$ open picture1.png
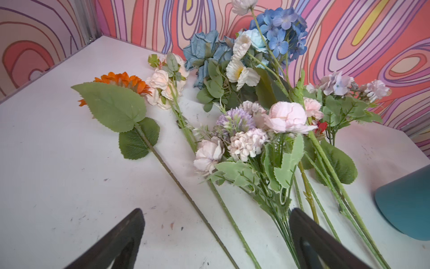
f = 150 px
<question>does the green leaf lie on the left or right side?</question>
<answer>left</answer>
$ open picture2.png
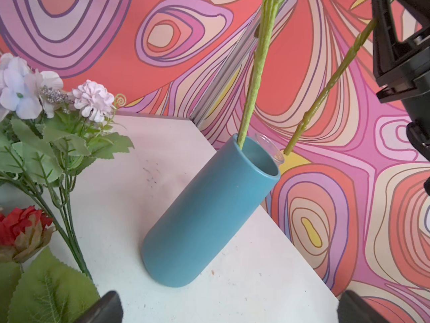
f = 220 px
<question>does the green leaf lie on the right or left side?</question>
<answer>left</answer>
